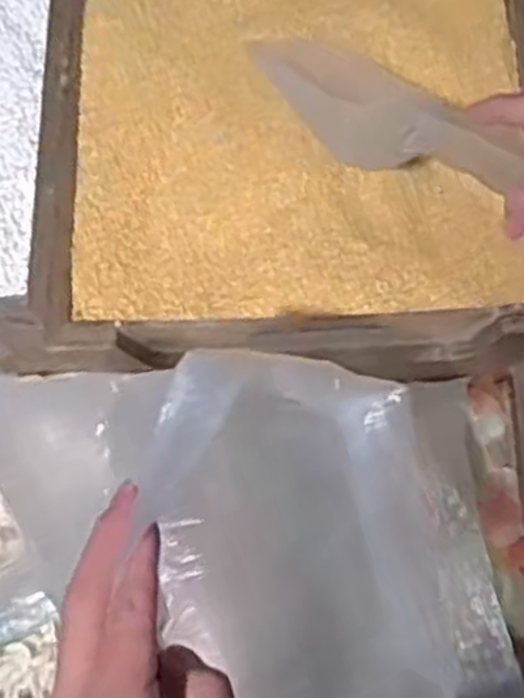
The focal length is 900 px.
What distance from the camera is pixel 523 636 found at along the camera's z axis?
2.365ft

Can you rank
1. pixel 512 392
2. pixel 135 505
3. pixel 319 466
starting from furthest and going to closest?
pixel 512 392, pixel 319 466, pixel 135 505

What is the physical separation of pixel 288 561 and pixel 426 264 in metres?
0.21

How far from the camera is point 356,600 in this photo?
1.597ft

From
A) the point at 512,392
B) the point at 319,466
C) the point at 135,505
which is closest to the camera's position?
the point at 135,505

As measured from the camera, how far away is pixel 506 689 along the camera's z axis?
678 mm

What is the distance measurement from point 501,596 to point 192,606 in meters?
0.27

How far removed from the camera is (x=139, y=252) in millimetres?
621

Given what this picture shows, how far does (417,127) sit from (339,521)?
0.725ft

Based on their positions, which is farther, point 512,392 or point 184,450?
point 512,392

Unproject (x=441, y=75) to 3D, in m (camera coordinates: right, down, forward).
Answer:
(0.131, -0.201, 0.633)

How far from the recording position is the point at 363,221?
61.2 centimetres

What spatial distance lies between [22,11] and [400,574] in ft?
1.74

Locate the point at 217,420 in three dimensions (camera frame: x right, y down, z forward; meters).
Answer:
(-0.018, 0.030, 0.388)

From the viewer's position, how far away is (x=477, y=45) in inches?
25.30

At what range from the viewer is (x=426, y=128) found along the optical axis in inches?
18.28

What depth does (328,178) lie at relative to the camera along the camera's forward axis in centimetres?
61.4

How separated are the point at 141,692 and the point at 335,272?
0.33 m

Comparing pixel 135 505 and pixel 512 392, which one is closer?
pixel 135 505

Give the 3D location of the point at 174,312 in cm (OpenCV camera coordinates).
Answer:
(-5.8, -2.5, 60.5)

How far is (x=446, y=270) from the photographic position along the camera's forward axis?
0.60 metres

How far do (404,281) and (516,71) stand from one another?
183 millimetres
